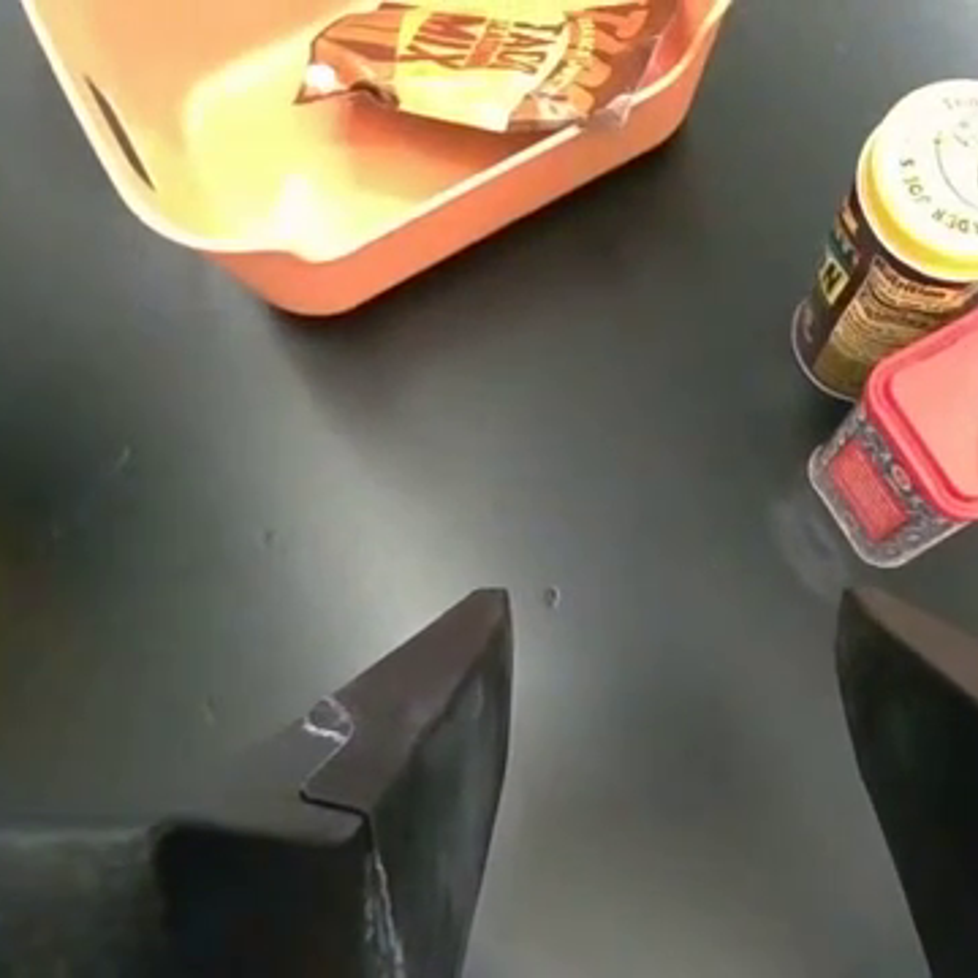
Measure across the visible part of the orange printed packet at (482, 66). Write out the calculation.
Physical size: about 12.1 cm
Opposite edges: (308, 66), (647, 66)
Apparent size = 647 - 308 = 339 px
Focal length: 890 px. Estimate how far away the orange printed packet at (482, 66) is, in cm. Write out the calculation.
Distance = focal length * physical size / apparent size = 890 * 12.1 / 339 = 31.8 cm
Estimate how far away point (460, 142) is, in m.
0.334
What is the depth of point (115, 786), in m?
0.281
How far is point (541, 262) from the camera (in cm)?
32.6
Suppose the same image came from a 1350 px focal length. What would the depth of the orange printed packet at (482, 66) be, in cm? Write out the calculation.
Distance = focal length * physical size / apparent size = 1350 * 12.1 / 339 = 48.2 cm
